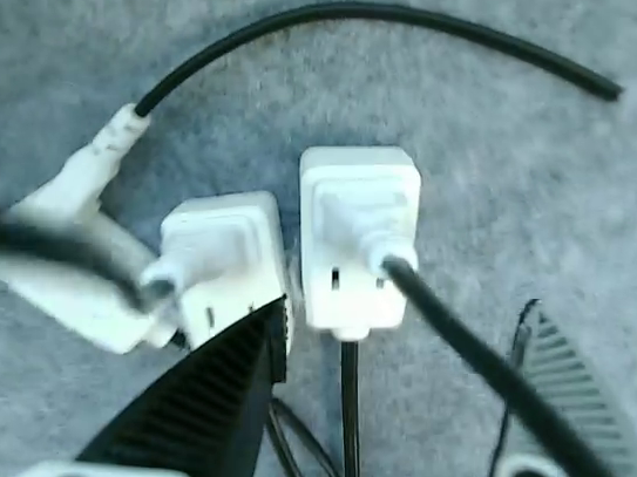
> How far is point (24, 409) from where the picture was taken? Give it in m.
The distance between the lens and point (24, 409) is 0.207 m.
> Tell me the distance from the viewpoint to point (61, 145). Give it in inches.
Measured from the camera, point (61, 145) is 6.5 in away.
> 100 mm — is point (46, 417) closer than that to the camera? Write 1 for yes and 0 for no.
0
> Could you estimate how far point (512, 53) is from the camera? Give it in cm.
Seen from the camera, point (512, 53) lies at a depth of 14.1 cm.
